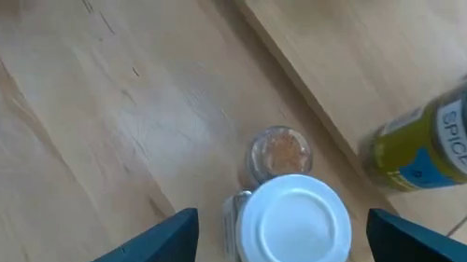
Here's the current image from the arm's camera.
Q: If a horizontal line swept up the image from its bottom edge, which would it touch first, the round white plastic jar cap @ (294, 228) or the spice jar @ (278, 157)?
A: the round white plastic jar cap
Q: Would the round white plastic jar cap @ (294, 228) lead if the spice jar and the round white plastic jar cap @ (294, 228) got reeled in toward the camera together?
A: yes
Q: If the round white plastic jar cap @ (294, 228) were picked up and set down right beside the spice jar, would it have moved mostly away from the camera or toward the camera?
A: away from the camera
